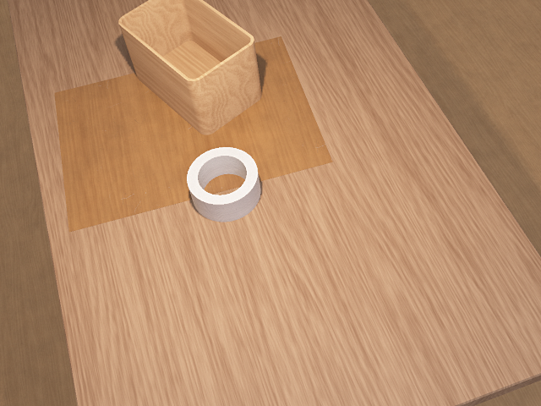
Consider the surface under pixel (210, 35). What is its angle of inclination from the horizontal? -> 90°
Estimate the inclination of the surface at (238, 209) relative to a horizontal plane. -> 90°
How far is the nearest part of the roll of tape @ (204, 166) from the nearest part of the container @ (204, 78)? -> 0.074 m
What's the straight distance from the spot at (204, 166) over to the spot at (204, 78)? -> 0.136 m
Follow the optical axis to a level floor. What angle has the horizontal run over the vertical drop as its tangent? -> 35°
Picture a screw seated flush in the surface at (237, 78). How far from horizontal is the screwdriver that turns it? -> 0°
